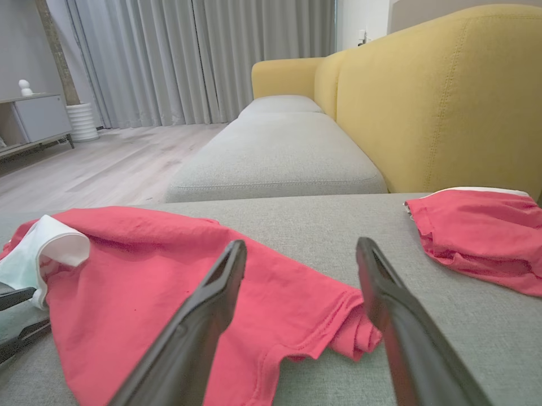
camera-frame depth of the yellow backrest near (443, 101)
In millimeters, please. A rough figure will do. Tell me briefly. 517 millimeters.
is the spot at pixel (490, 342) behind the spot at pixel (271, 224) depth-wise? No.
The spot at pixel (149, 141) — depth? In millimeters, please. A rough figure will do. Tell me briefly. I'd estimate 2863 millimeters.
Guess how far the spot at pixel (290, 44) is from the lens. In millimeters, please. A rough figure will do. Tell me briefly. I'd estimate 3306 millimeters.
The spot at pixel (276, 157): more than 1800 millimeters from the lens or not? No.
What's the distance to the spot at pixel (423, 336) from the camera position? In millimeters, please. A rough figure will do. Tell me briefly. Approximately 60 millimeters.
